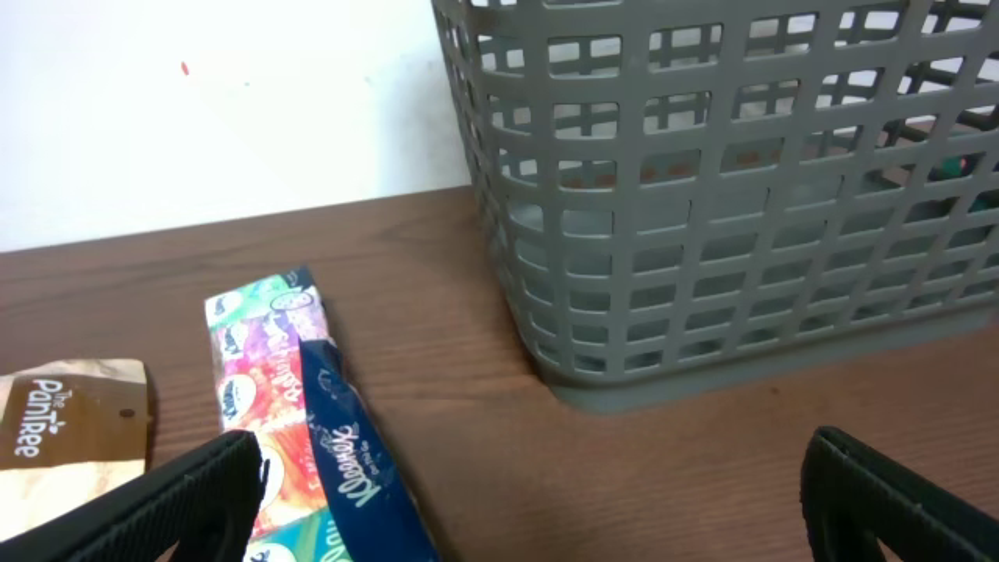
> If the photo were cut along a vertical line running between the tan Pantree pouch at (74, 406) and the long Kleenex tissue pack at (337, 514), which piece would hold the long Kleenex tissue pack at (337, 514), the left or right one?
right
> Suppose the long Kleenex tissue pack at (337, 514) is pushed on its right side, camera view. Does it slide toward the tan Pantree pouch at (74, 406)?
yes
